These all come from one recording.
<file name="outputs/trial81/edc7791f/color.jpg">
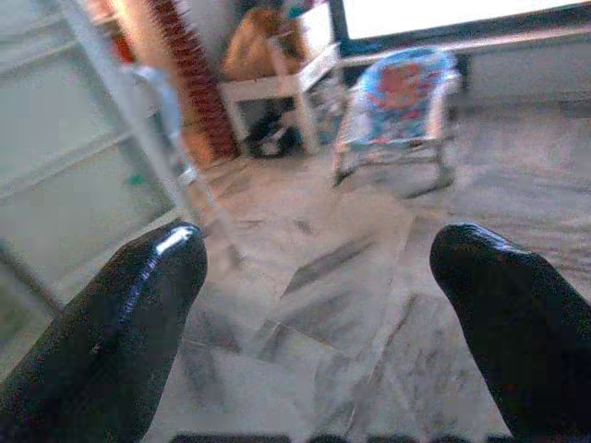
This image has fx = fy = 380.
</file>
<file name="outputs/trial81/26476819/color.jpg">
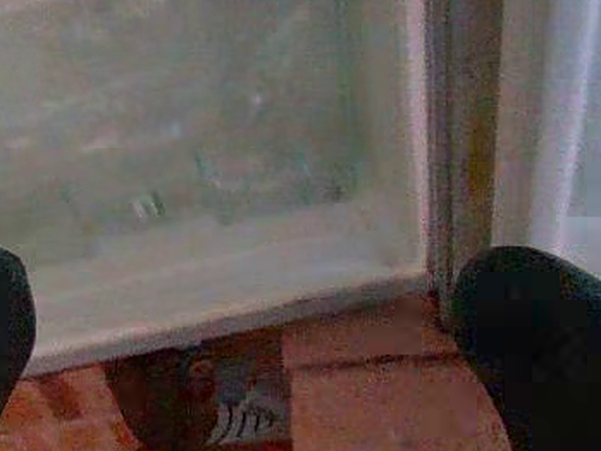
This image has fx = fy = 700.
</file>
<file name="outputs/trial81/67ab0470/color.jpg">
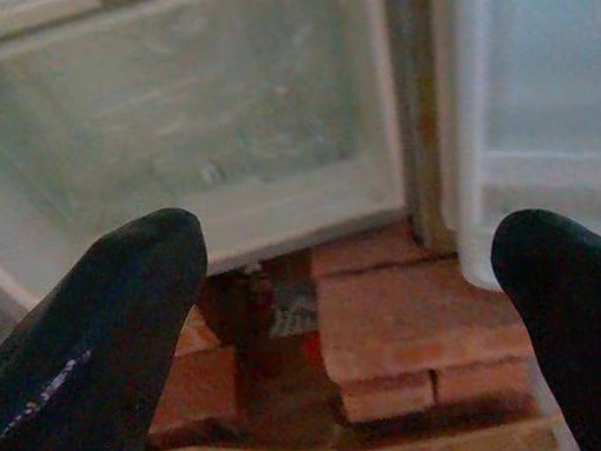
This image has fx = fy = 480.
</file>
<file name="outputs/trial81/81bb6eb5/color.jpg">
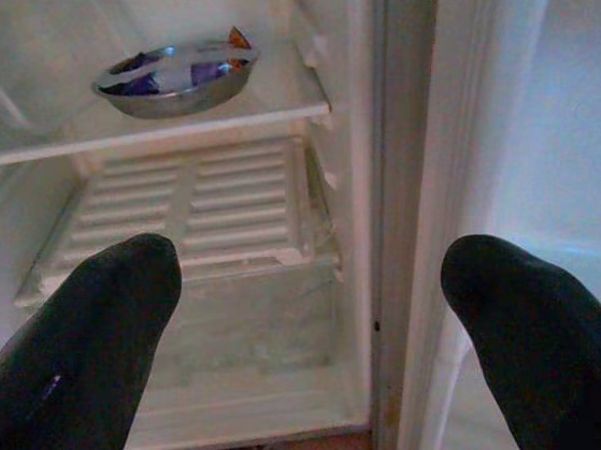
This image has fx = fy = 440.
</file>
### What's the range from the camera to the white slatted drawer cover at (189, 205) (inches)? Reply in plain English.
That's 21.0 inches.

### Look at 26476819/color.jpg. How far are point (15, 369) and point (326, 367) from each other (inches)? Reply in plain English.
approx 16.9 inches

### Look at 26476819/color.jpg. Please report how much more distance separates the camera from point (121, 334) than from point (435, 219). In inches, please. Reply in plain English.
It's 2.6 inches farther away.

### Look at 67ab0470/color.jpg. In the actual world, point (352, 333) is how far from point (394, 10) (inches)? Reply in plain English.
About 10.9 inches.

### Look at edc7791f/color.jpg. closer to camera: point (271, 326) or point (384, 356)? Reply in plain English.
Point (384, 356), by the look of it.

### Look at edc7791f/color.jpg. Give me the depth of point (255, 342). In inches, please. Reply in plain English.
It's about 42.0 inches away.

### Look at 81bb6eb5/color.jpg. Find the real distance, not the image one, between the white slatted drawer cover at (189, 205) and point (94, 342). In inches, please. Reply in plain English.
Around 19.0 inches, point to point.

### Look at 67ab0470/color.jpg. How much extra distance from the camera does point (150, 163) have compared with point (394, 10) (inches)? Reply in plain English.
About 8.3 inches.

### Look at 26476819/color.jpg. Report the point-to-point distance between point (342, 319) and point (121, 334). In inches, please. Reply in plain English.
Estimated: 6.4 inches.

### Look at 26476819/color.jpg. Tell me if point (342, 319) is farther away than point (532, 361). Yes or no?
Yes

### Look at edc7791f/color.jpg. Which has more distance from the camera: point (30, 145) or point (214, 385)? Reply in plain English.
Point (214, 385), by depth.

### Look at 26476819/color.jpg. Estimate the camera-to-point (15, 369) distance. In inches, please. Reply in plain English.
3.6 inches from the camera.

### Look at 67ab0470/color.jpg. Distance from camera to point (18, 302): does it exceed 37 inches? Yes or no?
No

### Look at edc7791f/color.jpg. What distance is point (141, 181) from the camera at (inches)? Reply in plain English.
The camera is 36.8 inches from point (141, 181).

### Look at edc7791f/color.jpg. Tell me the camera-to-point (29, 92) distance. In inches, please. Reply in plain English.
I'd say 29.8 inches.

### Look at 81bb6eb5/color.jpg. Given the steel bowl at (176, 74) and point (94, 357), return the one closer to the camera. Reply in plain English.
Point (94, 357) is closer.

